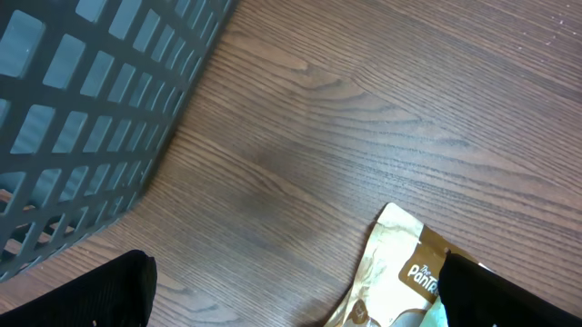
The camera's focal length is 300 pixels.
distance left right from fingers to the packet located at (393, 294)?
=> Something like 10.2 cm to the right.
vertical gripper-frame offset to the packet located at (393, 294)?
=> Move 17.6 cm down.
